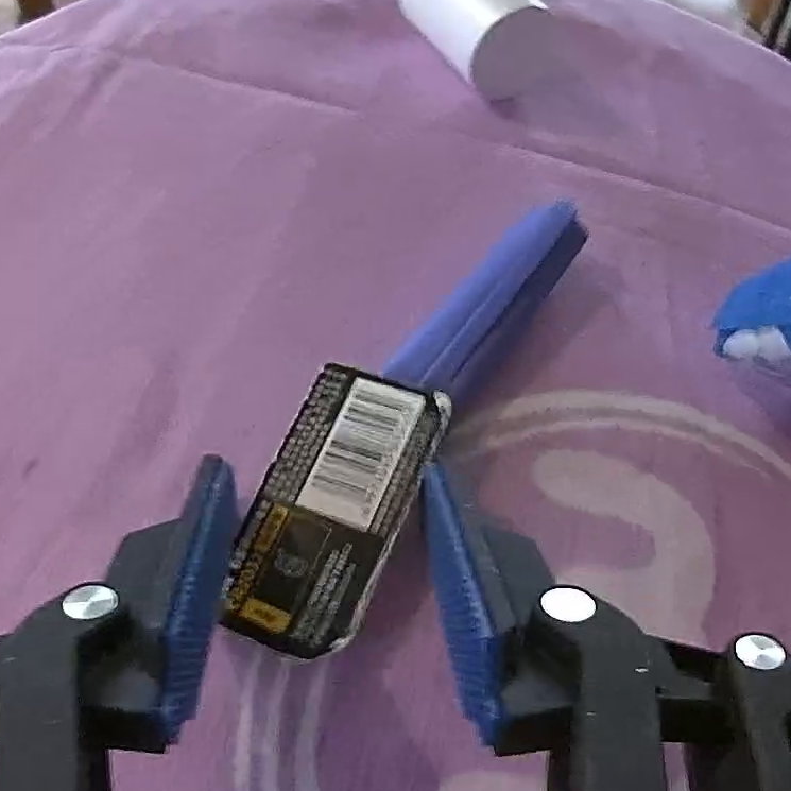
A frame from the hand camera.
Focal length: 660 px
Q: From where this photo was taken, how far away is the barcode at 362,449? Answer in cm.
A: 12.7
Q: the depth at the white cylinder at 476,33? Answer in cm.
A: 20.9
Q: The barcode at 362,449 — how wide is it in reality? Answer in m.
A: 0.015
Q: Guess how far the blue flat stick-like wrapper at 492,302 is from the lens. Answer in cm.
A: 15.6
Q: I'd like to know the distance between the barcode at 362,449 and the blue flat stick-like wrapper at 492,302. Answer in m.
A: 0.054
